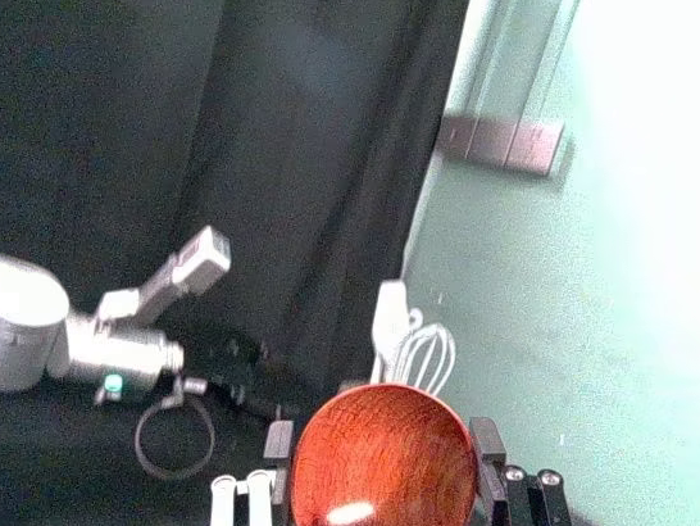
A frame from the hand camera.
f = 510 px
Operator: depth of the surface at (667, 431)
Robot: ~76.7 centimeters.
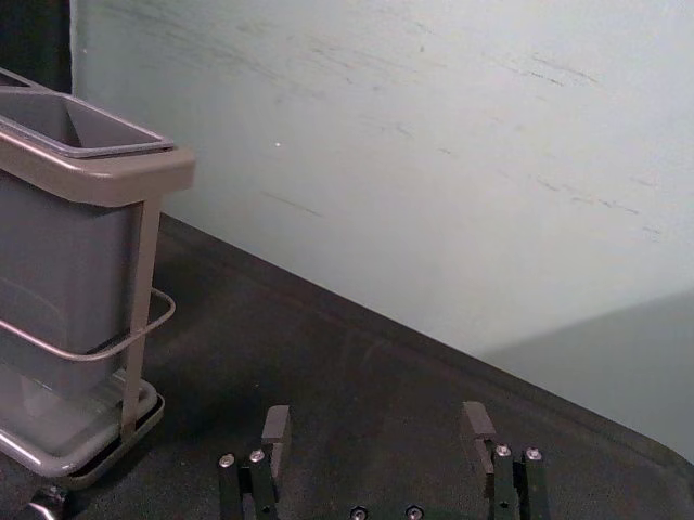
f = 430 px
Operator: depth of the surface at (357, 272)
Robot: ~77.5 centimeters.
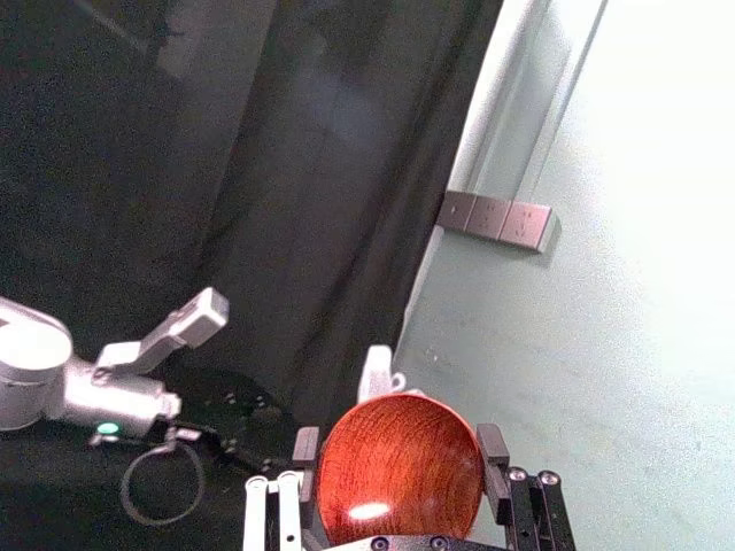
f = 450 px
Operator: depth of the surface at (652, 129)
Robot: ~81.6 centimeters.
